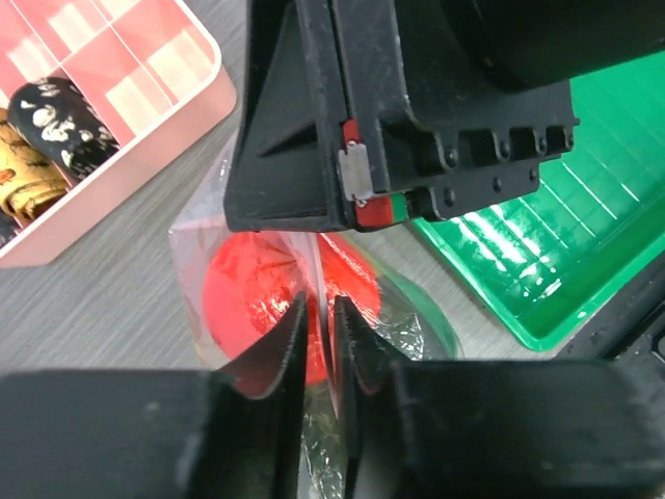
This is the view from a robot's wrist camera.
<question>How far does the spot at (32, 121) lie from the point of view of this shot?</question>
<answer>about 327 mm</answer>
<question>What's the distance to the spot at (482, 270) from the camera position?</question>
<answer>about 397 mm</answer>
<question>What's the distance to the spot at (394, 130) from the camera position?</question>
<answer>about 66 mm</answer>
